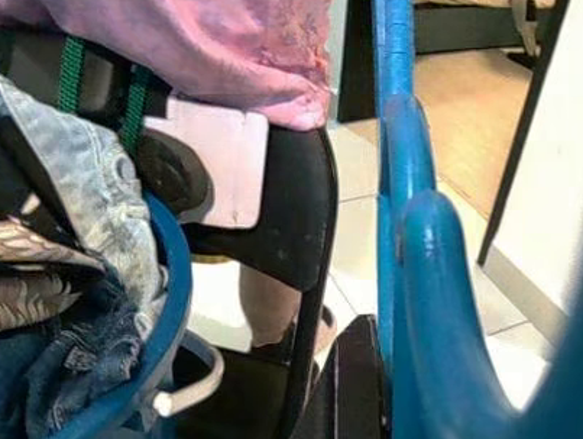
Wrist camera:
[request] Pixel <540, 429> — depth?
[reply] ~4.7 cm
[request] Tell me the distance from the viewpoint to pixel <162, 139>.
[reply] ~44.8 cm
[request] How far away does pixel <298, 267> sit from the point where this was shot?
[reply] ~48.2 cm
[request] Distance, pixel <103, 281> to pixel <196, 168>?
[reply] ~15.0 cm
[request] Distance from camera: which is greater, pixel <97, 381> or pixel <103, 281>?
[reply] pixel <103, 281>
[request] Could you estimate how far pixel <196, 168> is from the camera?
[reply] ~45.0 cm
[request] Depth of pixel <138, 138> from the viewer?
[reply] ~44.9 cm
